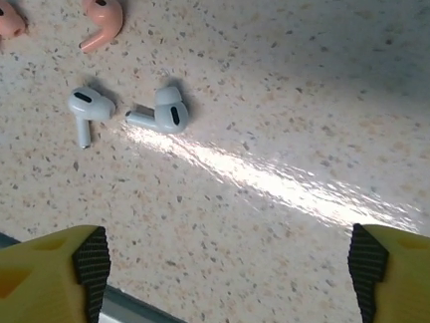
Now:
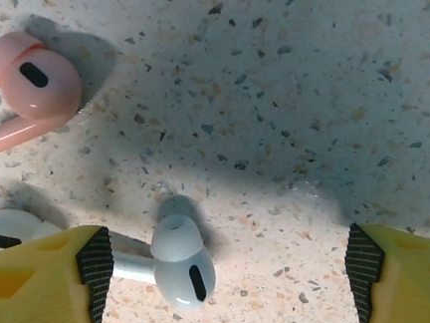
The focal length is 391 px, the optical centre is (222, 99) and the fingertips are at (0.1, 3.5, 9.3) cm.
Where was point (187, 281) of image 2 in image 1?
[169, 115]
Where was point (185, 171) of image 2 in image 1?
[173, 61]
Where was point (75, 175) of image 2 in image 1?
[120, 69]
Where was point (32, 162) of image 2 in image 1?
[100, 63]
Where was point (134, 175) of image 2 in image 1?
[149, 66]
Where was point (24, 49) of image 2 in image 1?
out of view
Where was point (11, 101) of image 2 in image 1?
[91, 17]
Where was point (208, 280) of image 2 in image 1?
[181, 116]
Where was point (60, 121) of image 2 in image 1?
[114, 33]
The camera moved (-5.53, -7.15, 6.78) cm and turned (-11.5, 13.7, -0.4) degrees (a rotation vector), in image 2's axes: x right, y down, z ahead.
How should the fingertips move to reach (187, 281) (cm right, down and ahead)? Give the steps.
In image 1: (169, 115)
Lens distortion: small
Without the rotation = (169, 115) rotated by (11.5, -13.7, 0.4) degrees = (67, 33)
Disparity in y = 33 − 281 = -248 px
Pixels from centre = 33 − 99 = -66 px
Depth = (focal length × move down − pixels from centre × move ahead) ÷ disparity = (391 × (-7.15) − (-66) × 6.78) ÷ (-248) = (-2795.65 − (-447.48)) ÷ (-248) = -2348.17 ÷ (-248) = 9.5 cm
Right of the camera = (x − centre x) × depth ÷ focal length = (187 − 222) × 9.5 ÷ 391 = -0.9 cm
Down from the camera = (y − centre y) × depth ÷ focal length = (281 − 99) × 9.5 ÷ 391 = 4.4 cm
Offset = (right, down, depth) − fingertips = (-0.9, 4.4, 9.5) − (0.1, 3.5, 9.3) = (-1.0, 0.9, 0.2) cm
Between the fingers? yes
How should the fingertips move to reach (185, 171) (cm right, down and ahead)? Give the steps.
In image 1: (173, 61)
Lens distortion: small
Without the rotation = (173, 61) rotated by (11.5, -13.7, 0.4) degrees = (69, -27)
Disparity in y = -27 − 171 = -198 px
Pixels from centre = -27 − 99 = -126 px
Depth = (focal length × move down − pixels from centre × move ahead) ÷ disparity = (391 × (-7.15) − (-126) × 6.78) ÷ (-198) = (-2795.65 − (-854.28)) ÷ (-198) = -1941.37 ÷ (-198) = 9.8 cm
Right of the camera = (x − centre x) × depth ÷ focal length = (185 − 222) × 9.8 ÷ 391 = -0.9 cm
Down from the camera = (y − centre y) × depth ÷ focal length = (171 − 99) × 9.8 ÷ 391 = 1.8 cm
Offset = (right, down, depth) − fingertips = (-0.9, 1.8, 9.8) − (0.1, 3.5, 9.3) = (-1.0, -1.7, 0.5) cm
Between the fingers? maybe
